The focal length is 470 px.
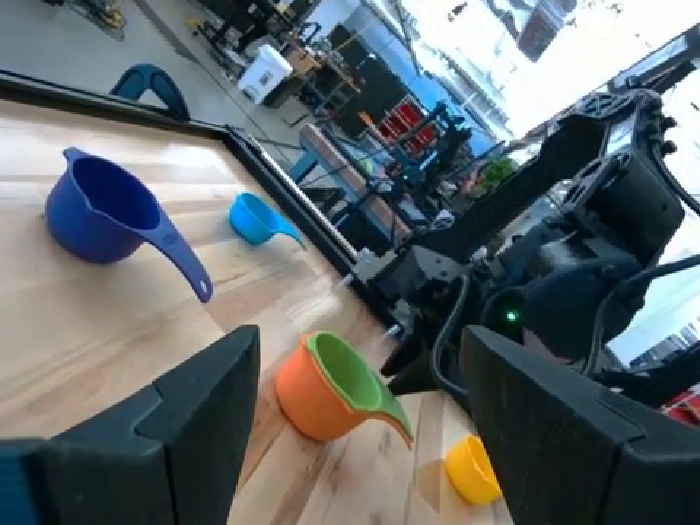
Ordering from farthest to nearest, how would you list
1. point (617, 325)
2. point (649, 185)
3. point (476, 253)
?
point (476, 253) > point (649, 185) > point (617, 325)

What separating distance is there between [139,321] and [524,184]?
507mm

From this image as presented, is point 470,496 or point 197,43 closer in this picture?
point 470,496

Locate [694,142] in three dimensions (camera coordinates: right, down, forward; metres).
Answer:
(2.823, -0.987, 4.008)

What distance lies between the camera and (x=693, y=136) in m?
4.00

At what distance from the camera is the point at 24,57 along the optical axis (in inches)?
87.11

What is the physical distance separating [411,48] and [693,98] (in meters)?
2.44

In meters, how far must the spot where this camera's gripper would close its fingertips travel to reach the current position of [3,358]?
0.22

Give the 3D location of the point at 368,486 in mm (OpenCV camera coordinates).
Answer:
(15, 193, 407)

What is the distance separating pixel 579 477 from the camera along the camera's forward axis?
0.221 ft

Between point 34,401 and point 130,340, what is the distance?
0.276 feet

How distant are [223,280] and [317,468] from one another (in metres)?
0.20

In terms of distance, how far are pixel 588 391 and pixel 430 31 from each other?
527.9 cm

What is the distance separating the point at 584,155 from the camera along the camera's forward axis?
1.915ft

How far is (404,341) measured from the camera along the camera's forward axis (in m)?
0.46

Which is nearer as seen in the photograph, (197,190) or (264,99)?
(197,190)

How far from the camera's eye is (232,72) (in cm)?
491.6

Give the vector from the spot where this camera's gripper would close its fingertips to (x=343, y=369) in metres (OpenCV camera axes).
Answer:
(-0.010, 0.078, 0.322)

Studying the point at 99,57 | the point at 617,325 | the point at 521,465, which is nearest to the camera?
the point at 521,465

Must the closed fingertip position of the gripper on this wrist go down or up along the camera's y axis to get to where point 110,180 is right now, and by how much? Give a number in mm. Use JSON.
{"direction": "up", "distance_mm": 84}

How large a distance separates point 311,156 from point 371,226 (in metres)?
0.37

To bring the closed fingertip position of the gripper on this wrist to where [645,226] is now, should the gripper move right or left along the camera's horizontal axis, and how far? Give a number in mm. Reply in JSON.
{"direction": "right", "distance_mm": 214}

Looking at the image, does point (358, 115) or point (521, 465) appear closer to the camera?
point (521, 465)

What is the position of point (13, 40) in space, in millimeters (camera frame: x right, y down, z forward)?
(-1681, -1113, 2254)

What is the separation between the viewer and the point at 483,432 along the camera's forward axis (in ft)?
0.32

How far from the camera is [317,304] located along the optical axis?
606 mm

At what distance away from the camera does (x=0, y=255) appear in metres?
0.28
